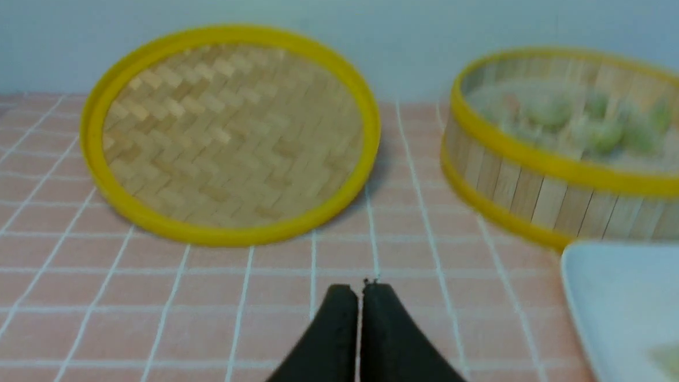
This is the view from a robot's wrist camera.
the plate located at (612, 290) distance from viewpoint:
37 centimetres
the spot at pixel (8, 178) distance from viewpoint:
47 centimetres
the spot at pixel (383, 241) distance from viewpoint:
42 centimetres
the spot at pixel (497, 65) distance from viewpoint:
56 centimetres
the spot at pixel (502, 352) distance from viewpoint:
33 centimetres
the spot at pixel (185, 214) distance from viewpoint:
42 centimetres
